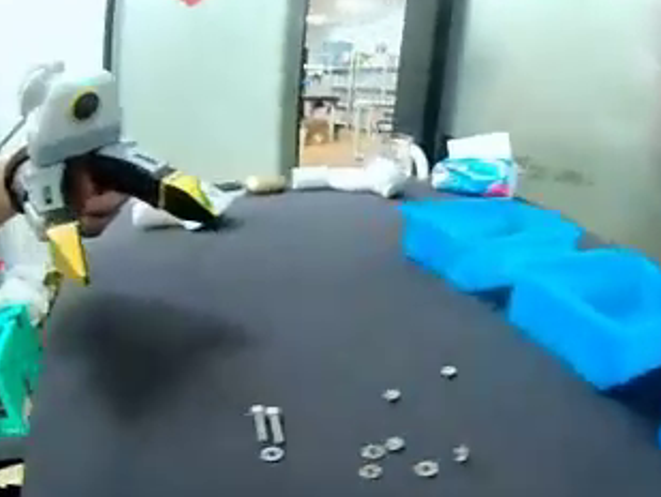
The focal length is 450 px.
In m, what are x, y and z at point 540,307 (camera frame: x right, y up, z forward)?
(0.151, -0.039, 0.300)

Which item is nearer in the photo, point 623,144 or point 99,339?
point 99,339

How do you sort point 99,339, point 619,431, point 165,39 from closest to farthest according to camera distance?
point 619,431 → point 99,339 → point 165,39

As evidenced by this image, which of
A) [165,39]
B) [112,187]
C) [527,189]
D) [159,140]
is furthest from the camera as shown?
[159,140]

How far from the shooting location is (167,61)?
62.45 inches

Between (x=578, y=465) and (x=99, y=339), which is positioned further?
(x=99, y=339)

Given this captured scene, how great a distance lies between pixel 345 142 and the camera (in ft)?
15.763

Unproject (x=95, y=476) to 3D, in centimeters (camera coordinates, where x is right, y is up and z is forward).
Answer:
(-12.8, -10.6, 19.0)

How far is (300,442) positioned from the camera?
0.217 metres

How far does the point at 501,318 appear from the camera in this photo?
13.56 inches

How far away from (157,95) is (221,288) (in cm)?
152.1

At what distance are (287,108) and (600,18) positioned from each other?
1.373m

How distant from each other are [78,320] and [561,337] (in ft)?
1.262

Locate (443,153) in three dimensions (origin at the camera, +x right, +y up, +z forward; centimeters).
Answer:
(22.8, 20.6, 91.8)

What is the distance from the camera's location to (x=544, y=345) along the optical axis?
300 mm

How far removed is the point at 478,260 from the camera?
1.207ft

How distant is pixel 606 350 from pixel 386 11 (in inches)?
183.39

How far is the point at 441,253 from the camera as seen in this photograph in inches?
15.96

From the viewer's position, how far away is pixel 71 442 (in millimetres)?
212

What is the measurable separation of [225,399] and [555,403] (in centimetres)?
20.2

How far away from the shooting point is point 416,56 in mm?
902

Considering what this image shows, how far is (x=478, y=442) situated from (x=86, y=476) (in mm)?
212
